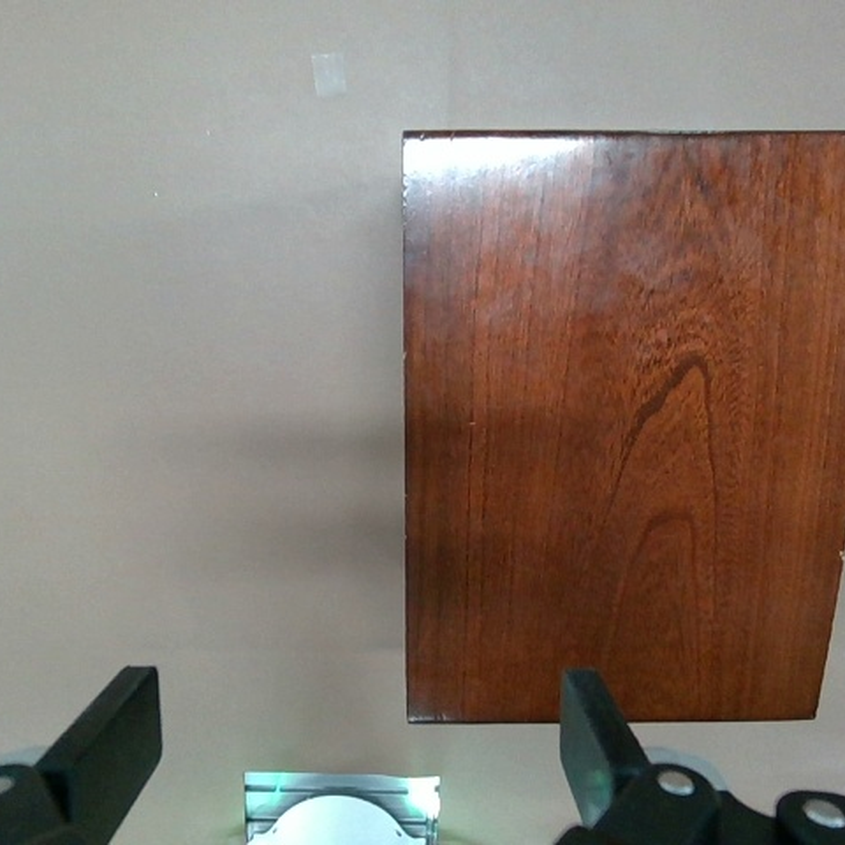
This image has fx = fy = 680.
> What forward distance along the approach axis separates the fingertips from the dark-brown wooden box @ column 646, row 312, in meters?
0.207 meters.
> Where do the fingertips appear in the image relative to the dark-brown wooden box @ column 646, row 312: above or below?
Below.
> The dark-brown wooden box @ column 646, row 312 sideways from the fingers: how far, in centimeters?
13.9 centimeters right.
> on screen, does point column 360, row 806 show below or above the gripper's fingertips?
Below.
